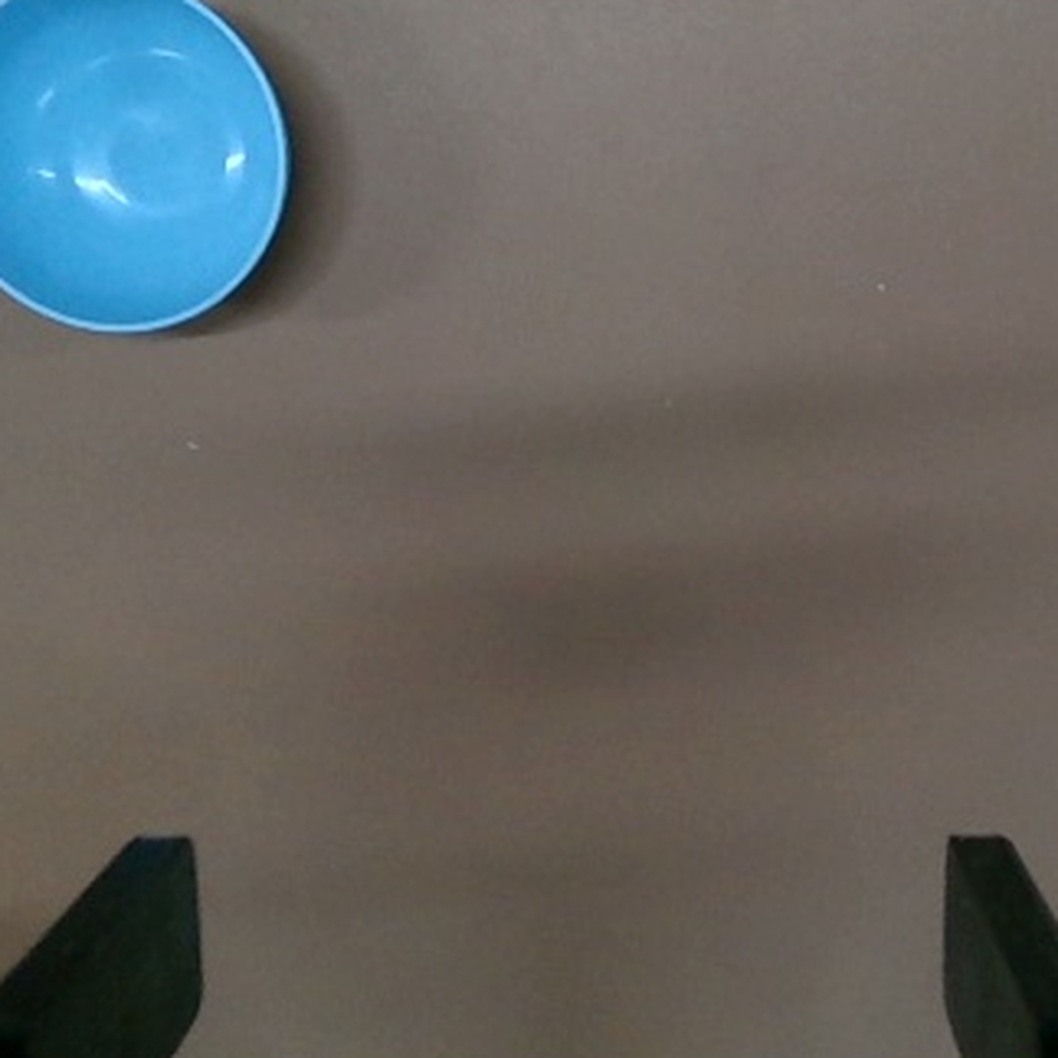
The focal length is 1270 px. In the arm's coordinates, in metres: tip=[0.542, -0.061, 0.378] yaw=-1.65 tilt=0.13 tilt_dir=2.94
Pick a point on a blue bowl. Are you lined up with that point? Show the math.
Blue bowl: pixel (109, 142)
Going straight down, the gripper lands at: (644, 335)
Offset right in the picture ≈ -0.213 m
Offset up in the picture ≈ 0.085 m
Picture right, in the arm's axes = (cos(yaw), sin(yaw)) = (cos(-1.65), sin(-1.65)) = (-0.079, -0.997)
Picture up, in the arm's axes = (-sin(yaw), cos(yaw)) = (0.997, -0.079)
Move = offset right × picture right + offset up × picture up = -0.213 × (-0.079, -0.997) + 0.085 × (0.997, -0.079) = (0.102, 0.206) m
New position = tip + move = (0.542, -0.061) + (0.102, 0.206) = (0.644, 0.145) m
Distance to move = √(0.102² + 0.206²) = 0.230 m
Lined up (within 0.02 m)? 0.230 ≥ 0.02, so no
